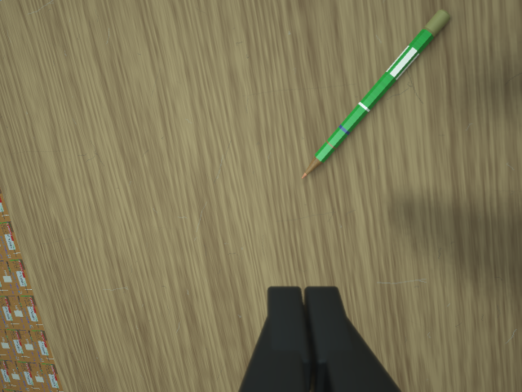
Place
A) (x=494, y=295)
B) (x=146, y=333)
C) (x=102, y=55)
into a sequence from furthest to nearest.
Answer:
(x=146, y=333) > (x=102, y=55) > (x=494, y=295)

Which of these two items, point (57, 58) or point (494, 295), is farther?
point (57, 58)

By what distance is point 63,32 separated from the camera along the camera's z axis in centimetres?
27.3

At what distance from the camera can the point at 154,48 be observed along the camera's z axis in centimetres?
24.9

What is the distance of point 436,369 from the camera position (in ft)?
0.76

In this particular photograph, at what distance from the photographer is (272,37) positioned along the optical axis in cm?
22.0

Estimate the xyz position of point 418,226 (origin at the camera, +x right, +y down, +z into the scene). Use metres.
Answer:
(0.104, 0.020, 0.215)

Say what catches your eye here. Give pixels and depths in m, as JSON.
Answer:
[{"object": "pencil", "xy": [380, 87], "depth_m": 0.198}]

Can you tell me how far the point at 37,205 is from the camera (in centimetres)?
32.5

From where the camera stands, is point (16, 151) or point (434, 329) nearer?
point (434, 329)

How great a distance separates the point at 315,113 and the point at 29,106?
0.874 feet

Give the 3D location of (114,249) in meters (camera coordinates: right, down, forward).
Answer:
(-0.138, 0.050, 0.304)

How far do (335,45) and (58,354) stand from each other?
41.8 centimetres

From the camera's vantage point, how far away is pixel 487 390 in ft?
0.73

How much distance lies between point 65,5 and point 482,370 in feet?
1.37

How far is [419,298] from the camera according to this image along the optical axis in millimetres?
224

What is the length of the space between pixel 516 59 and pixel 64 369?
0.49 metres

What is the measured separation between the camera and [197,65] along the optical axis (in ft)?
0.79
